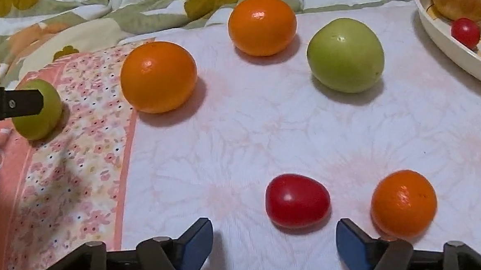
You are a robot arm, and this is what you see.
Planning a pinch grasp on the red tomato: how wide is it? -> 3.5 cm
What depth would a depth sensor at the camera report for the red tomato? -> 15.6 cm
